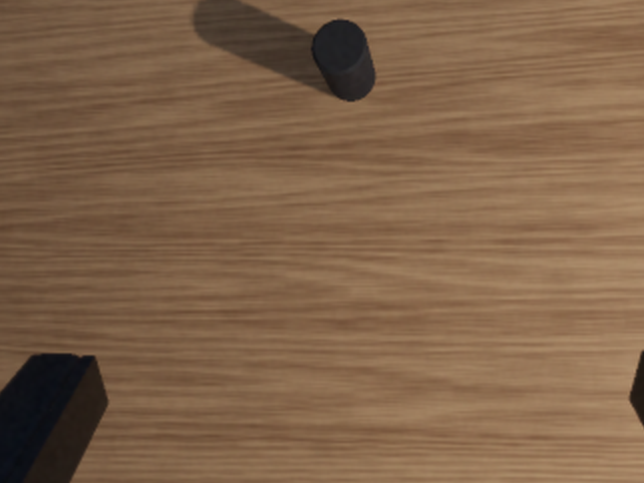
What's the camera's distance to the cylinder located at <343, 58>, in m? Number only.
0.241
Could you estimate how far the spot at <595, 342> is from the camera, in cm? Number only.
25.8
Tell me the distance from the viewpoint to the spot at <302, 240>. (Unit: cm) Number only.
28.2
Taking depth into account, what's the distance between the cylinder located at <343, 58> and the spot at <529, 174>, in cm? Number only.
9.5
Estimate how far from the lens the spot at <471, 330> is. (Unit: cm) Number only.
26.7
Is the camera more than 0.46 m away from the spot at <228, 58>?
no
